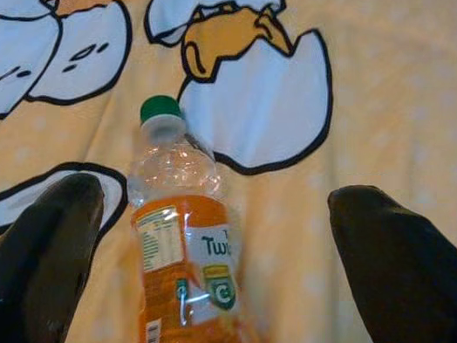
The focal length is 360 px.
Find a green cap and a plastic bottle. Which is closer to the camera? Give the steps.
Green cap: at (157, 105), depth ≈ 24.8 cm
Plastic bottle: at (194, 326), depth ≈ 15.4 cm
Compare the depths: 15.4 < 24.8
Answer: plastic bottle
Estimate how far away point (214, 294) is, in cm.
16.2
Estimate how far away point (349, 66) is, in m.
0.257
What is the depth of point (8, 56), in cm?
33.1
